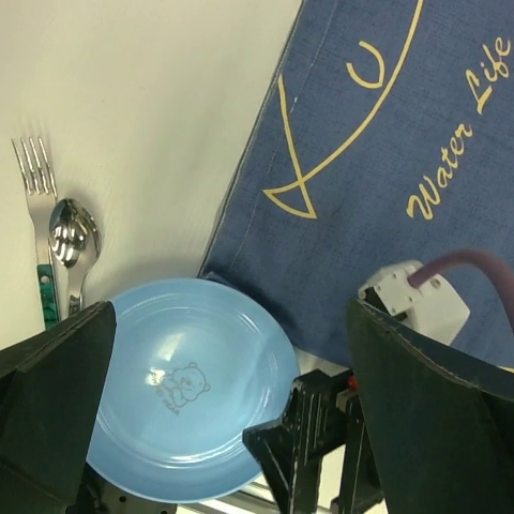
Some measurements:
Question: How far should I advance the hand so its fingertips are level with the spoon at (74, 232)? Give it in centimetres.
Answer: About 14.1 cm

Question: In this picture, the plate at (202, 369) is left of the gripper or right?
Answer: Left

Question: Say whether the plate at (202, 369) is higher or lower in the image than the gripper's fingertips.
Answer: Lower

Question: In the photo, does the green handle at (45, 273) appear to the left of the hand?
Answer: Yes

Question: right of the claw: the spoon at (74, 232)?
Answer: No

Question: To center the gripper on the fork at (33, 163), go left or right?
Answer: Left

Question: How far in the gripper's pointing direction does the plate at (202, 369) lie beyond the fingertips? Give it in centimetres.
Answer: About 7.9 cm

